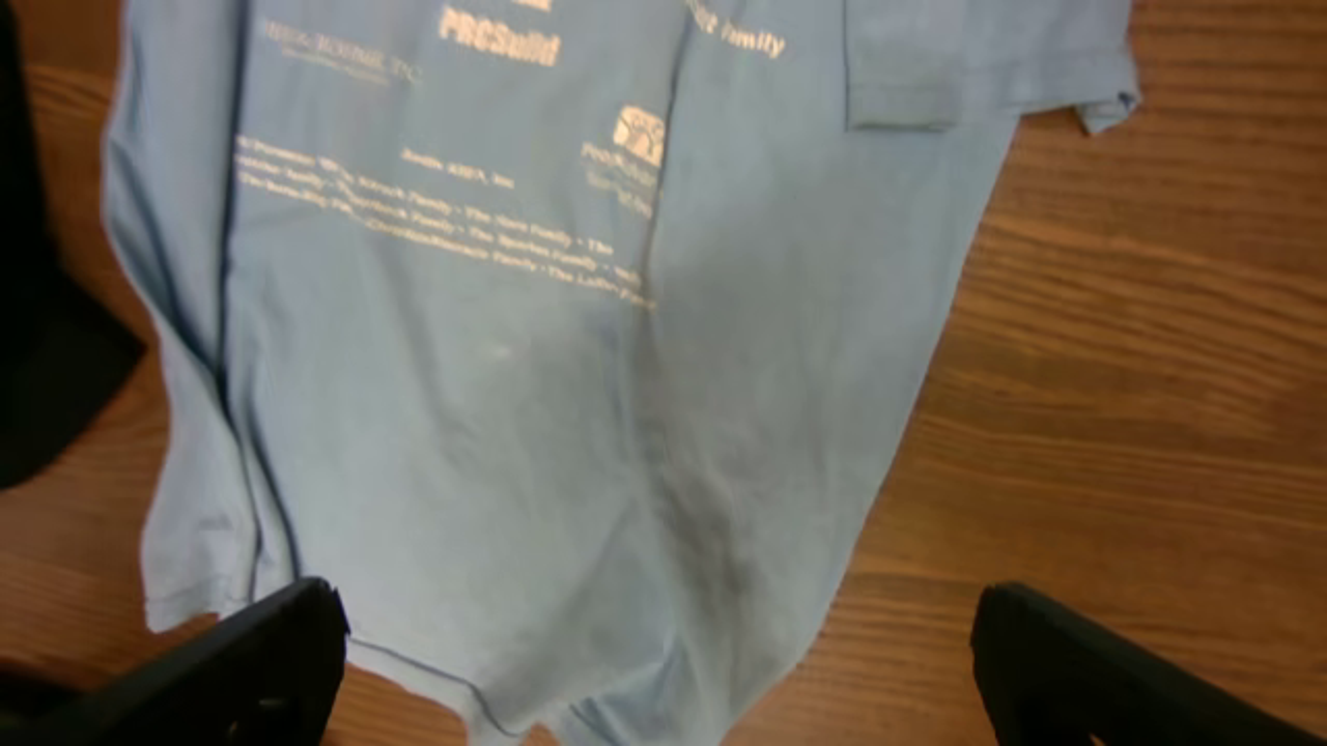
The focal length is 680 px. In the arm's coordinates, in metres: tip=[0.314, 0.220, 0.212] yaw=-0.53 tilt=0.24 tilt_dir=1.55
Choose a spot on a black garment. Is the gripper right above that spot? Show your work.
Black garment: pixel (71, 353)
Where the gripper would land: (718, 342)
Error right in the image ≈ -0.347 m
Error up in the image ≈ -0.015 m
Image right, in the arm's axes = (cos(yaw), sin(yaw)) = (cos(-0.53), sin(-0.53)) = (0.863, -0.506)
Image up, in the arm's axes = (-sin(yaw), cos(yaw)) = (0.506, 0.863)
Move = error right × image right + error up × image up = -0.347 × (0.863, -0.506) + (-0.015) × (0.506, 0.863) = (-0.307, 0.163) m
New position = tip + move = (0.314, 0.220) + (-0.307, 0.163) = (0.007, 0.383) m
Length of the move = √((-0.307)² + 0.163²) = 0.348 m
Lined up (within 0.02 m)? 0.348 ≥ 0.02, so no
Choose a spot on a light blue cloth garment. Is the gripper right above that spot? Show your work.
Light blue cloth garment: pixel (542, 239)
Where the gripper would land: (718, 342)
Error right in the image ≈ -0.084 m
Error up in the image ≈ 0.046 m
Image right, in the arm's axes = (cos(yaw), sin(yaw)) = (cos(-0.53), sin(-0.53)) = (0.863, -0.506)
Image up, in the arm's axes = (-sin(yaw), cos(yaw)) = (0.506, 0.863)
Move = error right × image right + error up × image up = -0.084 × (0.863, -0.506) + 0.046 × (0.506, 0.863) = (-0.049, 0.082) m
New position = tip + move = (0.314, 0.220) + (-0.049, 0.082) = (0.265, 0.302) m
Length of the move = √((-0.049)² + 0.082²) = 0.096 m
Lined up (within 0.02 m)? 0.096 ≥ 0.02, so no
